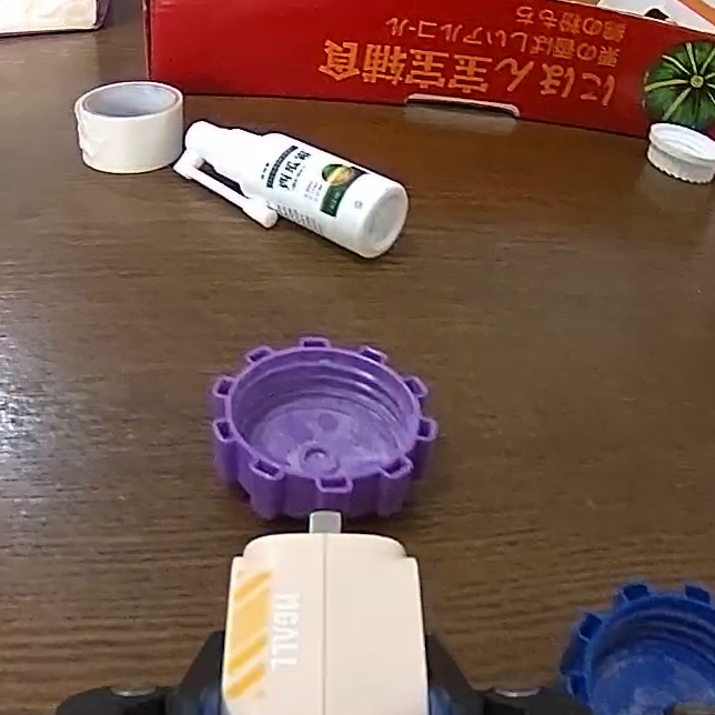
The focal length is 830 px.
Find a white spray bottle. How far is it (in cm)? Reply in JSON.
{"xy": [285, 178], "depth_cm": 28.1}
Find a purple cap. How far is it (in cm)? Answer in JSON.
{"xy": [316, 423], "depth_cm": 21.0}
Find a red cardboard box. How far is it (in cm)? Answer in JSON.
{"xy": [304, 7], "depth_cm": 35.3}
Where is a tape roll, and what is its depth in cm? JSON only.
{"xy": [131, 127], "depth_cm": 30.7}
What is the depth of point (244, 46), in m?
0.368
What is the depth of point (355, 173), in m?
0.273
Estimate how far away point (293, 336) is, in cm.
25.2
